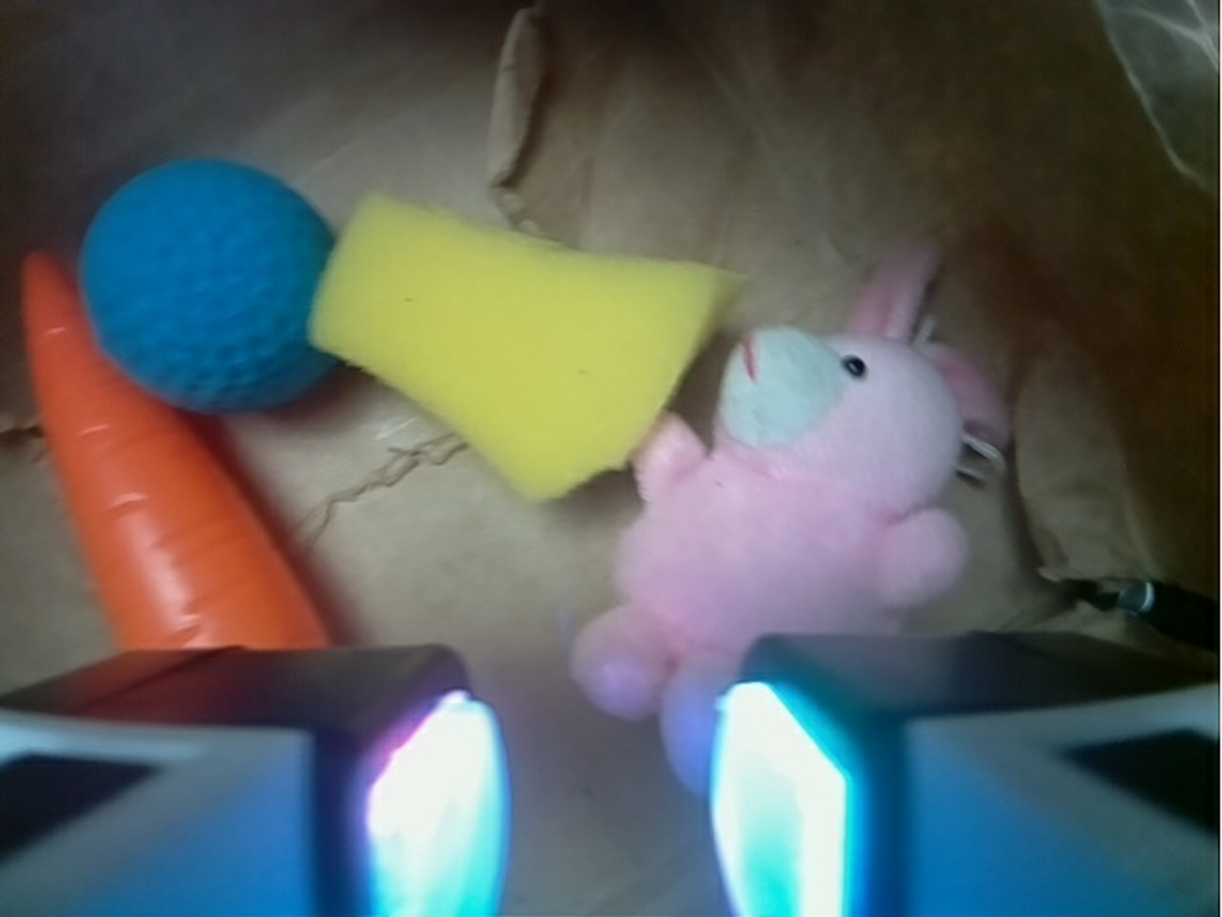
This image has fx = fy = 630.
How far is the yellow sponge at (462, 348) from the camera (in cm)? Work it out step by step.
Physical size ≈ 5.5 cm
Endpoints: (314, 316), (670, 393)
Apparent size = √((670 − 314)² + (393 − 316)²) = 364 px
Distance from the camera = focal length × physical size / apparent size = 630 × 5.5 / 364 = 9.5 cm
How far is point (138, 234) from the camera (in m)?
0.087
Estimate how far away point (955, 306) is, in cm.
11.0
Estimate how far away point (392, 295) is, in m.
0.092
